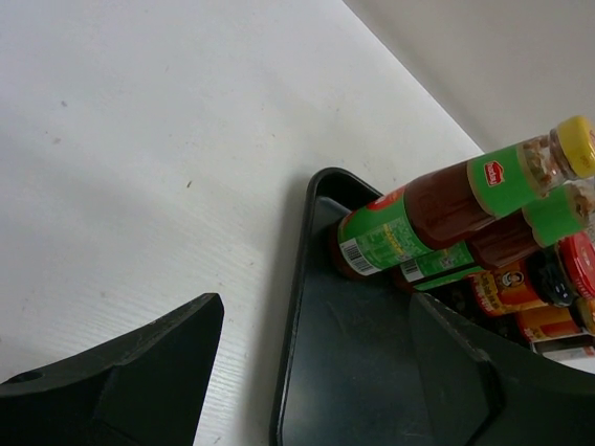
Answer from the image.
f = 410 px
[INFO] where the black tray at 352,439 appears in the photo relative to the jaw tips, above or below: below
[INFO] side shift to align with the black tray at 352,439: 2.2 cm right
